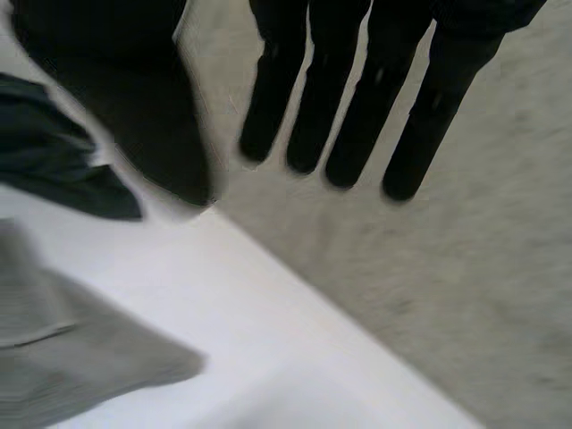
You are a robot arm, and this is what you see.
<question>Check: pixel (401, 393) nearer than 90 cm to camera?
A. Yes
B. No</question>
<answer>A</answer>
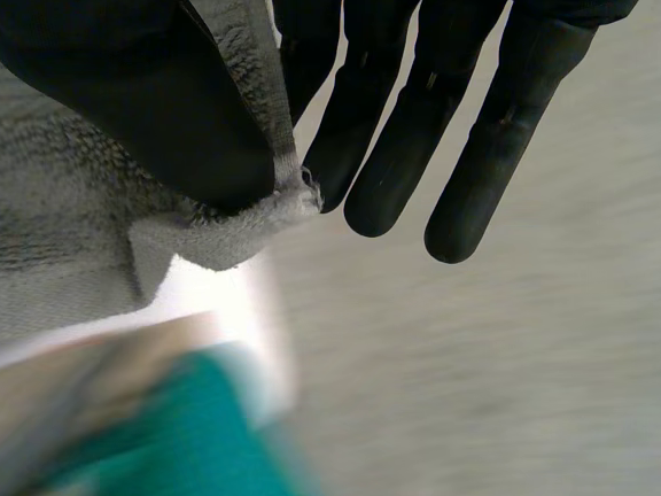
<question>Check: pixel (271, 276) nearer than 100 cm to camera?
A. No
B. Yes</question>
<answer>B</answer>
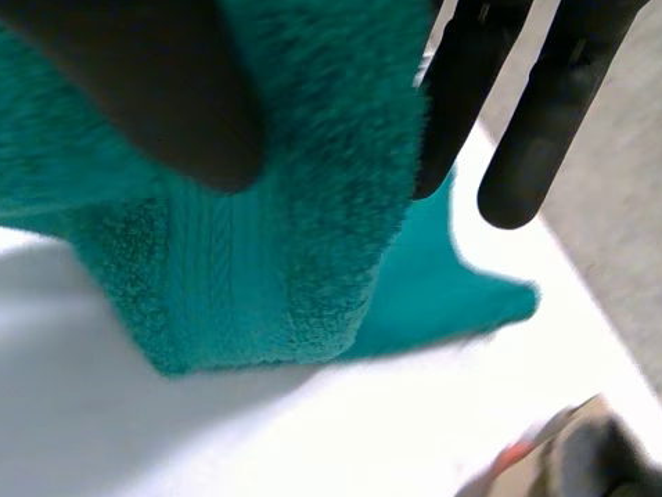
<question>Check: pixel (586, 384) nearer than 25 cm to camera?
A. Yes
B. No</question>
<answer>B</answer>
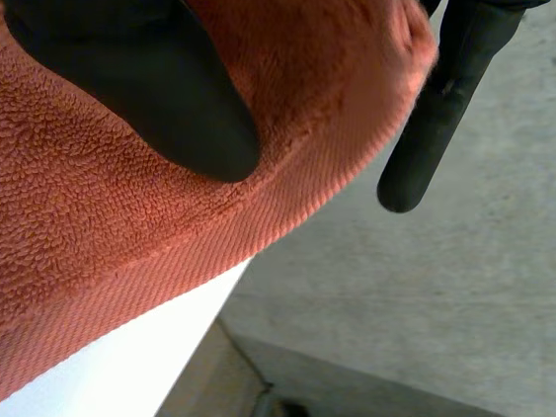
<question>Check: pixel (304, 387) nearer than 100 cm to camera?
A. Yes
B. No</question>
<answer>B</answer>
